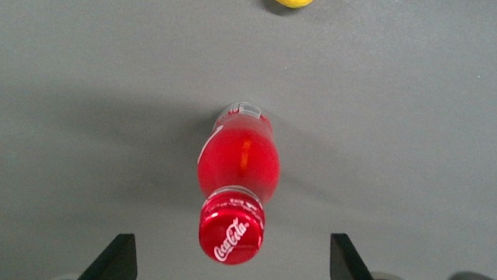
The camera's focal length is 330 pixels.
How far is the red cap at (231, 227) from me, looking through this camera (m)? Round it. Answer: Roughly 0.12 metres from the viewpoint.
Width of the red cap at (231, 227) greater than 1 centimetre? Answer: Yes.
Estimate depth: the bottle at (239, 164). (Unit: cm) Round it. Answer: I'd say 17 centimetres.
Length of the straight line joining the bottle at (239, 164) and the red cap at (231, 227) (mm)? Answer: About 45 millimetres apart.
